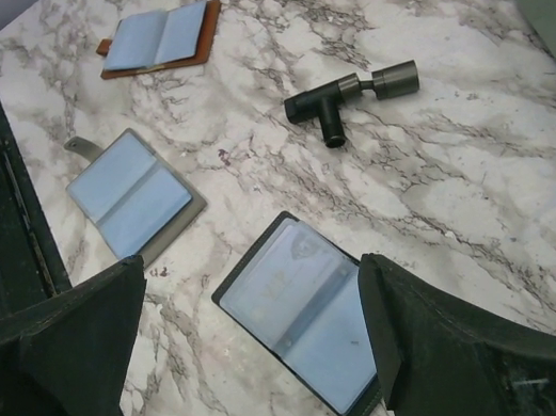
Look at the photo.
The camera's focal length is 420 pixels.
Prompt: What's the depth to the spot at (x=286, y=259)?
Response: It's roughly 35.1 centimetres from the lens.

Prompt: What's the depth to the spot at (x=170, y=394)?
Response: It's roughly 35.1 centimetres from the lens.

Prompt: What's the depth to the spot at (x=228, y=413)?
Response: It's roughly 33.0 centimetres from the lens.

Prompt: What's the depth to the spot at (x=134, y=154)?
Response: It's roughly 46.4 centimetres from the lens.

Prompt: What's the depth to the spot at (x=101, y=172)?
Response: It's roughly 46.4 centimetres from the lens.

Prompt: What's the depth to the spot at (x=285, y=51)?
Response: It's roughly 47.0 centimetres from the lens.

